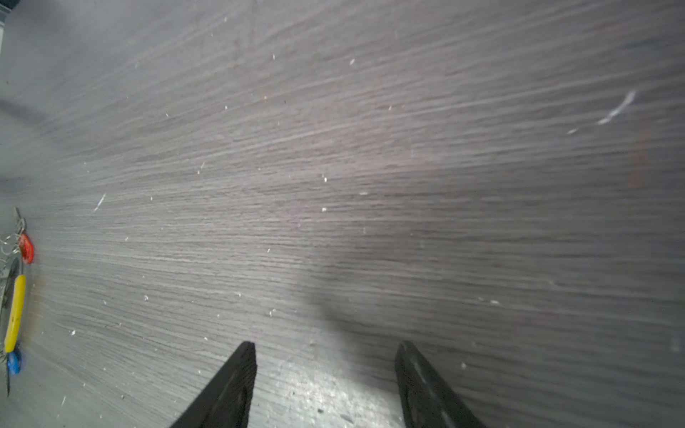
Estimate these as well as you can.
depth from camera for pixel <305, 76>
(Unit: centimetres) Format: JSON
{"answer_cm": 13.4}
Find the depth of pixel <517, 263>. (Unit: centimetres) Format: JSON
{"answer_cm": 8.5}
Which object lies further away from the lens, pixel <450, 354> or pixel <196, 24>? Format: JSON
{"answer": "pixel <196, 24>"}
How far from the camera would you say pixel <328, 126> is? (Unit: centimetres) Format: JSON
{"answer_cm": 12.4}
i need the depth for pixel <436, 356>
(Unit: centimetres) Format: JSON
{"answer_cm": 9.3}
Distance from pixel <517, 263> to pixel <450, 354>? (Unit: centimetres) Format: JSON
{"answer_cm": 4.0}
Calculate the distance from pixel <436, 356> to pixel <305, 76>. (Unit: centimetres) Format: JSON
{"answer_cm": 14.2}
